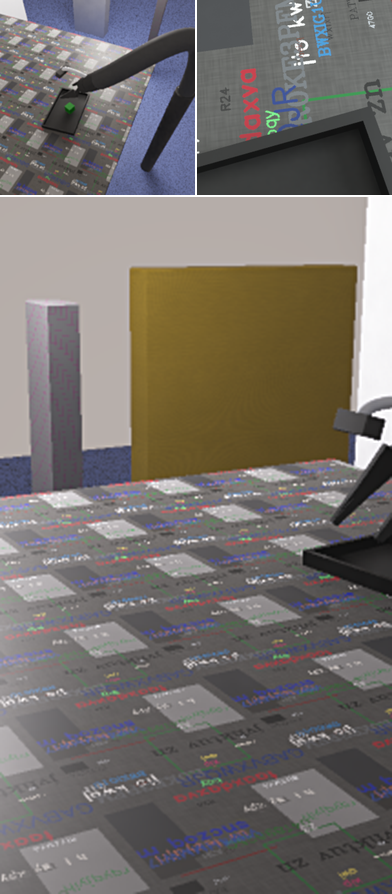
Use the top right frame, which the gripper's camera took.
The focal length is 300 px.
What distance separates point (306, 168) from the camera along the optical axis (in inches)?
5.33

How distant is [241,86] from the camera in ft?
0.506

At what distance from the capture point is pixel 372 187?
131 mm

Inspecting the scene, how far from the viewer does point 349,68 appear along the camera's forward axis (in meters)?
0.155
